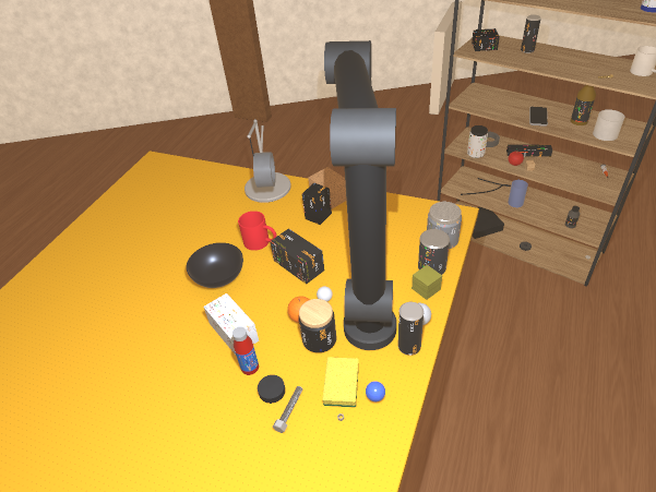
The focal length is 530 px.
Operator: Measure the jar at (317, 325) to the can at (433, 250), straight line.
(1) 56 cm
(2) 134 cm
(3) 87 cm
(4) 36 cm
Robot: 4
Operator: Camera-wise, the can at (433, 250) or the ball at (376, 391), which is closer?
(1) the ball
(2) the can
Robot: 1
Operator: Of the jar at (317, 325) and the mug at (254, 235), which is a longer way from the camera?
(1) the jar
(2) the mug
Robot: 2
Operator: Depth estimate for the spot at pixel (431, 236), please.
(1) 249 cm
(2) 134 cm
Robot: 2
Operator: Is the spot at pixel (288, 361) out past 60 cm from the camera?
(1) Yes
(2) No
Robot: 1
